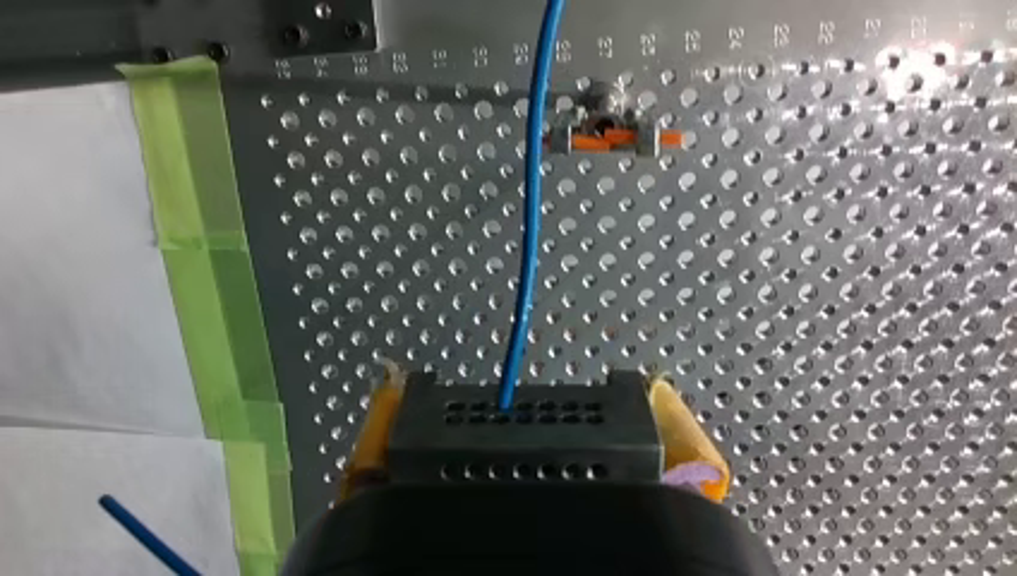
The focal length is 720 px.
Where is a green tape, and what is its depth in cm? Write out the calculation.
Location: (205, 241)
Opposite edges: (180, 324), (260, 306)
Size in pixels = √((260 − 180)² + (324 − 306)²) = 82 px
Real size ≈ 4.9 cm
Distance from the camera = focal length × real size ÷ size in pixels = 720 × 4.9 ÷ 82 = 43.0 cm
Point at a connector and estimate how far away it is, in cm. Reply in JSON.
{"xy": [524, 430], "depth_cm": 10.7}
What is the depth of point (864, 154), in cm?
34.6
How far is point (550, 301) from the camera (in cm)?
38.6
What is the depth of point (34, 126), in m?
0.387
